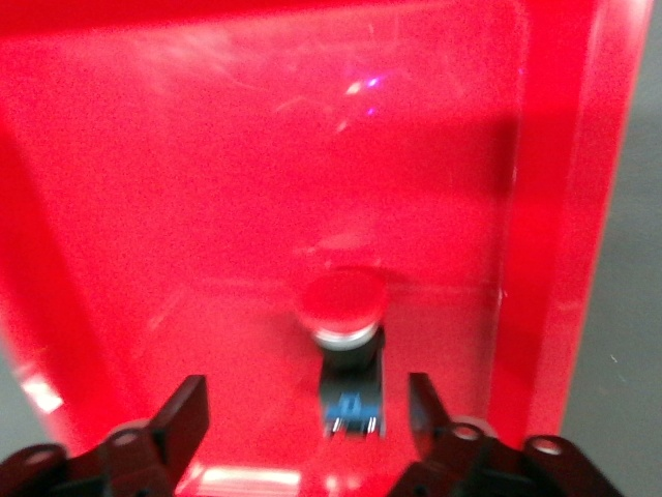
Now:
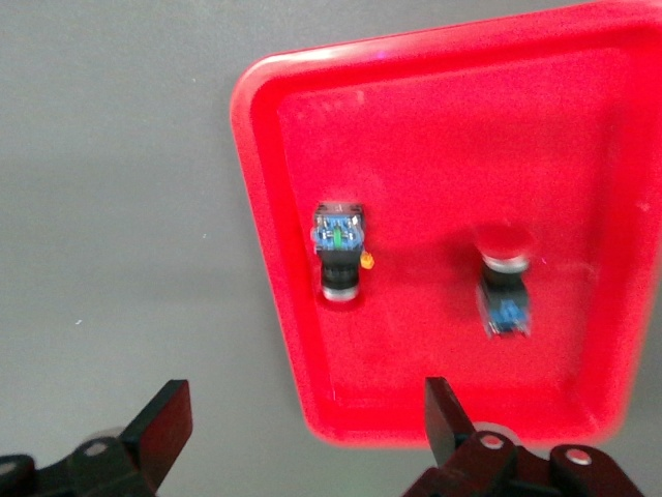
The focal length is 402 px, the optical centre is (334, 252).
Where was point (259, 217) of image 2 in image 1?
out of view
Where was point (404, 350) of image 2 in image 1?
[242, 431]
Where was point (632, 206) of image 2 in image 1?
[539, 259]
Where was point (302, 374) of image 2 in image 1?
hidden
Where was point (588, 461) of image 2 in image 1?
on the gripper
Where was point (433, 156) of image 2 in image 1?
[244, 161]
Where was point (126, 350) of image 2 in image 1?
out of view
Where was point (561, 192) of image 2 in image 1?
[440, 228]
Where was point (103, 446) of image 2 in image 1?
on the gripper
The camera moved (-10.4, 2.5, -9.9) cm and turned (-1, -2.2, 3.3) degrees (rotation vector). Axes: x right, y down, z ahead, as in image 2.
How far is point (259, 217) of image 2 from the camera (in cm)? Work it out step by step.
Match in image 1: out of view, so can't triangulate
Depth by eye ≈ 28.5 cm
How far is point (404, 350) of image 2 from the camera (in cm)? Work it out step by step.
Match in image 1: (242, 431)
Lens distortion: small
Corrected for the turn = (242, 431) rotated by (1, 2.2, -3.3) degrees = (269, 426)
Disparity in x = 269 - 404 = -135 px
Pixels from centre = 269 - 334 = -65 px
Depth = (focal length * move right - pixels from centre * move ahead) / disparity = (402 * (-10.4) - (-65) * (-9.9)) / (-135) = (-4180.8 - 643.5) / (-135) = -4824.3 / (-135) = 35.7 cm
